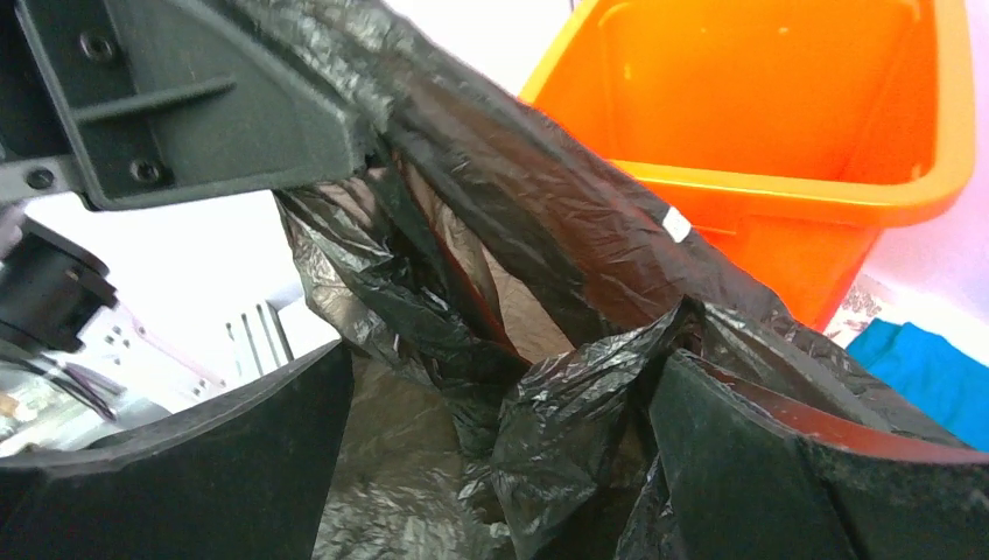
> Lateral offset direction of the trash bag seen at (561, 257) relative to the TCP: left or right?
Right
